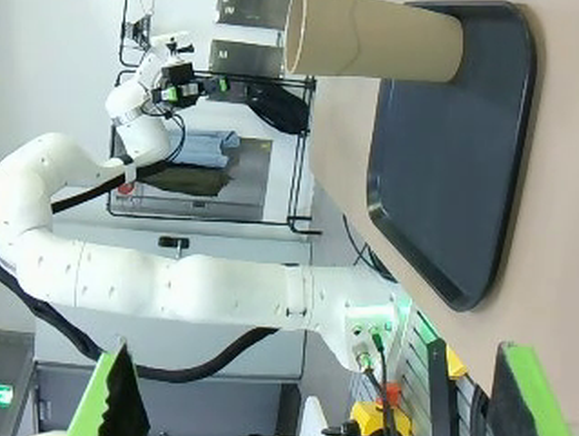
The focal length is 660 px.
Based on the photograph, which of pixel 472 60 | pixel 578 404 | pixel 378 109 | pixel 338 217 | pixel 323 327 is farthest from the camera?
pixel 338 217

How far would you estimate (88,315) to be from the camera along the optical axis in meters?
4.52

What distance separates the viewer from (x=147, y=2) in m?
4.02

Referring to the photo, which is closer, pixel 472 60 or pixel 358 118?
pixel 472 60

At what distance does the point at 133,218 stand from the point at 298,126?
127.0 centimetres

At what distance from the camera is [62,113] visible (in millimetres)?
4133

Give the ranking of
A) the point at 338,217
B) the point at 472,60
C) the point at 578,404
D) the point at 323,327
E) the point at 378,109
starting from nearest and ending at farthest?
the point at 578,404 → the point at 472,60 → the point at 378,109 → the point at 323,327 → the point at 338,217

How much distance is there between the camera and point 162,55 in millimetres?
1242

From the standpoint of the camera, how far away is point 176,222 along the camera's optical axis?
4.41 m

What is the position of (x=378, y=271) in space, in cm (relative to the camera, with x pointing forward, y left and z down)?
(108.8, -14.8, 9.0)

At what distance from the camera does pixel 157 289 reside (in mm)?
1019

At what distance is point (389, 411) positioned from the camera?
100.4cm

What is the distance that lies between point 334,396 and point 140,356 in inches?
59.92

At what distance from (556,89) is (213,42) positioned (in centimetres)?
389.3

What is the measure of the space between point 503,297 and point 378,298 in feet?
1.88

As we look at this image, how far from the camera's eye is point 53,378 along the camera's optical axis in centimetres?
489.6

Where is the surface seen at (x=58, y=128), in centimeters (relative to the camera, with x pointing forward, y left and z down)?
(415.7, 152.9, -58.0)

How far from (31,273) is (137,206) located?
3.43 meters

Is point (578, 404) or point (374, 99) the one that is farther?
point (374, 99)

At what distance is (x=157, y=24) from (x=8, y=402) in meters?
2.84

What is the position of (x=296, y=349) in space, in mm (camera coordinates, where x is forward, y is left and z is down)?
(4908, -52, 994)

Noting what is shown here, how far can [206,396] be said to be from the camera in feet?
16.73

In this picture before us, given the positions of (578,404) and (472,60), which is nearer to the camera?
(578,404)
